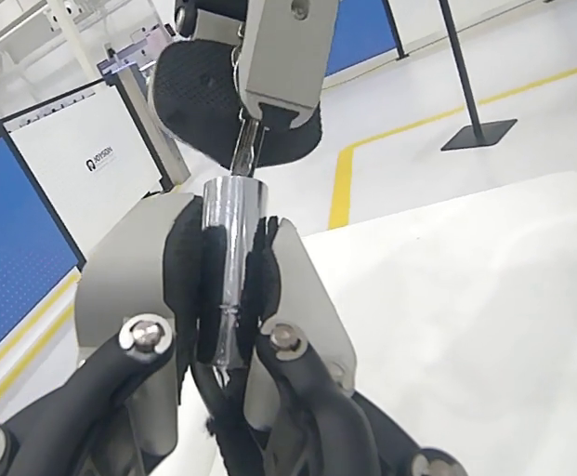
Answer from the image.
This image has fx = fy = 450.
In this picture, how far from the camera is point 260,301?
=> Approximately 0.4 feet.
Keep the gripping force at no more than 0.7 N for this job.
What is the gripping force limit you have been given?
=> 0.7 N
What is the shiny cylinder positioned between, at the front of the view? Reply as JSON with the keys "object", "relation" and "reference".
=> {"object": "shiny metal cylinder", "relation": "between", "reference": "your gripper's fingers"}
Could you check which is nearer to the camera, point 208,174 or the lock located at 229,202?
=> The lock located at 229,202, it seems.
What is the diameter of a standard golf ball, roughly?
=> About 43 mm
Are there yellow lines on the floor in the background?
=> Yes, there are.
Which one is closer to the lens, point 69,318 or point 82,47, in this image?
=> Point 69,318 is closer to the camera.
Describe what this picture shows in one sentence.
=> A gripper holds a shiny metal cylinder upright over a white surface while a second gripper above holds a thin metal piece at the cylinder's top, in a room with yellow floor lines.
